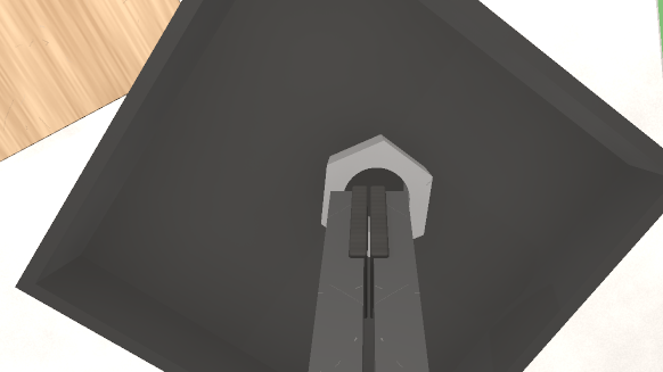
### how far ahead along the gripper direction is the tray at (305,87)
4.5 centimetres.

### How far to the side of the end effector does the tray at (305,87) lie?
Left by 2.5 centimetres.

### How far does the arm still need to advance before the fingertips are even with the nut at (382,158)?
1.8 centimetres.

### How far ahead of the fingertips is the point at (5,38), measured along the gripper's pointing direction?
5.0 centimetres.

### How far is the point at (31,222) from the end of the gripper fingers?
14.5 centimetres.

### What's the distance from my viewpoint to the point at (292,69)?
17.5 centimetres.

